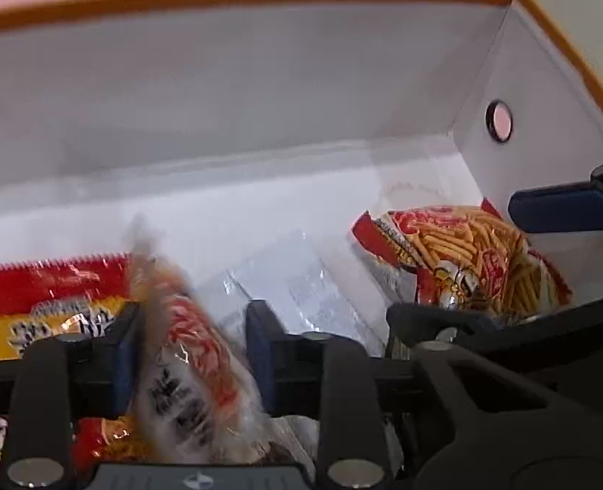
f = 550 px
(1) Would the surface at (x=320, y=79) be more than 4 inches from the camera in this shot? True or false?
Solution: True
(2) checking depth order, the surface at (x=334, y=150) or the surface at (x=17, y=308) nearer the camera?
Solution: The surface at (x=17, y=308)
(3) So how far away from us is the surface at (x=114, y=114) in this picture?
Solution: 9.2 inches
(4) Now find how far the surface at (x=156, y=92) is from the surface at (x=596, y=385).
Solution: 8.1 inches
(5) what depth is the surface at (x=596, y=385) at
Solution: 3.9 inches
